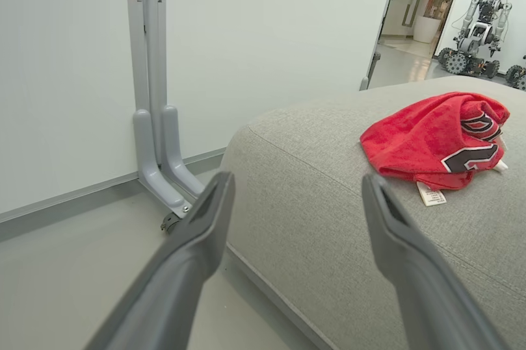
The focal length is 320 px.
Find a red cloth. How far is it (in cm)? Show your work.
Location: (428, 145)
Edge pixels: (421, 100), (464, 186)
Apparent size = √((464 − 421)² + (186 − 100)²) = 96 px
True size ≈ 11.8 cm
Depth = focal length × true size ÷ apparent size = 320 × 11.8 ÷ 96 = 39.3 cm
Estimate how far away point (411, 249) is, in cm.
7.6
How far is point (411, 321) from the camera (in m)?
0.070
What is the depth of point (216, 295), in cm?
60.3
